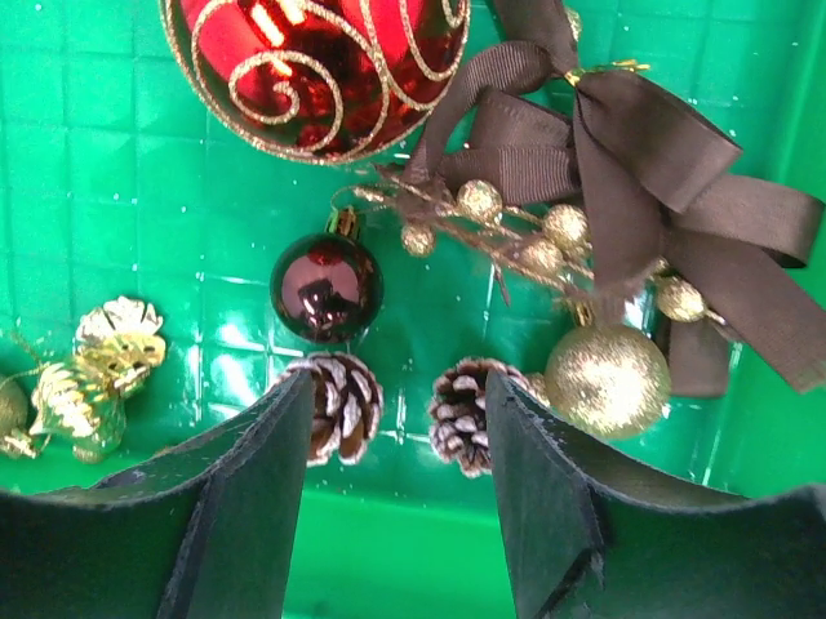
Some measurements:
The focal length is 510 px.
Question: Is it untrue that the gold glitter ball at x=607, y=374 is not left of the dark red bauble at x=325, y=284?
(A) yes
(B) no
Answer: (B)

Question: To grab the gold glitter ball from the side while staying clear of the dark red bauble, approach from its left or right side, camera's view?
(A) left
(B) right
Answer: (B)

